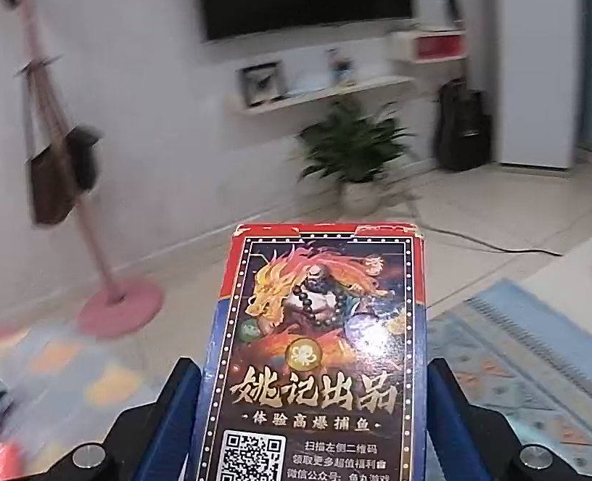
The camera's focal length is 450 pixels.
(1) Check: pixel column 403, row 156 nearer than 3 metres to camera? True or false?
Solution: True
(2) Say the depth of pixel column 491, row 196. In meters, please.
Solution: ~2.14 metres
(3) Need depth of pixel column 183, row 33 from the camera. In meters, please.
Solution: ~1.63 metres
